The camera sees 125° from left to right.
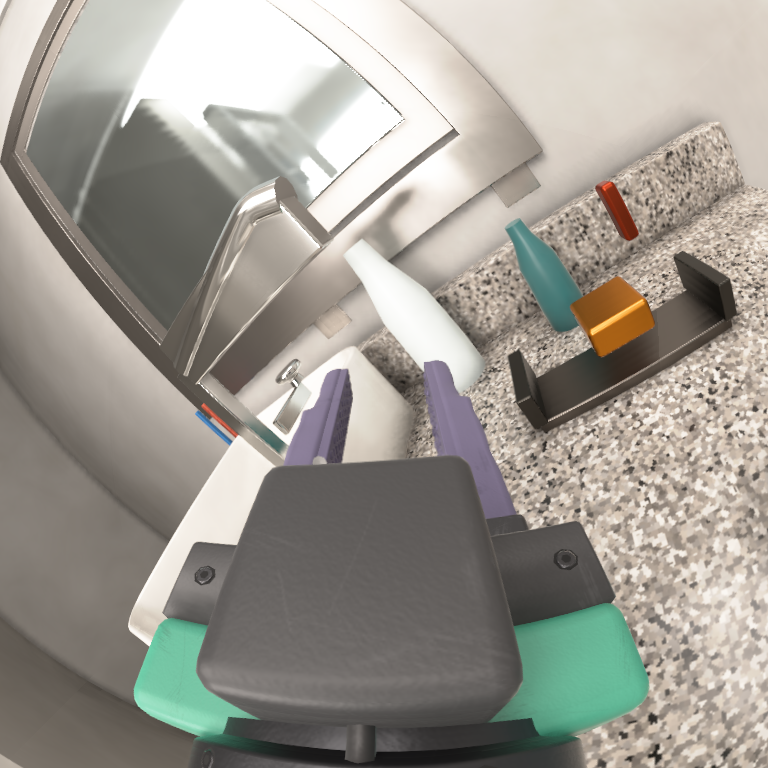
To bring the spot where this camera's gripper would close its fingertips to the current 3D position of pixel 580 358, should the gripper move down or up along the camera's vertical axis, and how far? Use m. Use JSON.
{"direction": "up", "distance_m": 0.024}

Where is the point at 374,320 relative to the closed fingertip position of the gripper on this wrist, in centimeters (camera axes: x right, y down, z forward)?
(-1.7, -10.1, 39.5)

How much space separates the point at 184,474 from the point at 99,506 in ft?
2.93

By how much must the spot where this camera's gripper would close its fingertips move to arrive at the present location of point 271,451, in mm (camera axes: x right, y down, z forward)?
(-108, 65, 147)

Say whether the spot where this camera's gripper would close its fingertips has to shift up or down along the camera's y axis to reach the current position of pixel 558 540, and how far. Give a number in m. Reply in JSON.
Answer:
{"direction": "down", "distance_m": 0.031}

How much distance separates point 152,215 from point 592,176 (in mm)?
717

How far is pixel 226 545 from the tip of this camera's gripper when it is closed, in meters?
0.12

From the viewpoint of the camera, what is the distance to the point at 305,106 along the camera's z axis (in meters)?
0.36

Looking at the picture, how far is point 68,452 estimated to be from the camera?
1.26 metres

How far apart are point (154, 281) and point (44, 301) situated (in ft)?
1.98

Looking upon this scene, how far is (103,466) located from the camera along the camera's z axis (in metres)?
1.20

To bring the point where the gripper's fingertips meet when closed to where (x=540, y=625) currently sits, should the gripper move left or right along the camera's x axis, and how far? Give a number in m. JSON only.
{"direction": "right", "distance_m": 0.022}

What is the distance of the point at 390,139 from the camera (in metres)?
0.39

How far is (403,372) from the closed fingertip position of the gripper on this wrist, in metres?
0.40

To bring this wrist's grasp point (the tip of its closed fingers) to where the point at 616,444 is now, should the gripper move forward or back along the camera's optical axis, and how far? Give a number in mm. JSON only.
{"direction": "forward", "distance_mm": 61}

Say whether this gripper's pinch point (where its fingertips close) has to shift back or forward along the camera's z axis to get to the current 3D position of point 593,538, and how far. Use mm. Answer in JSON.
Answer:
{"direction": "forward", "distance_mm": 23}

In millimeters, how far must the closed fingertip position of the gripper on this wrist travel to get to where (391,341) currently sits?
371

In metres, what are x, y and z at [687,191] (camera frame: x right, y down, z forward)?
(0.412, -0.261, 0.298)

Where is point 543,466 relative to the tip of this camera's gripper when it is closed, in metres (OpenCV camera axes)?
(0.134, 0.072, 0.103)

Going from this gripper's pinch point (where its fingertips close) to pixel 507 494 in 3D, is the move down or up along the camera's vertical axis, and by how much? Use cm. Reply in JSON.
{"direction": "down", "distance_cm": 3.0}
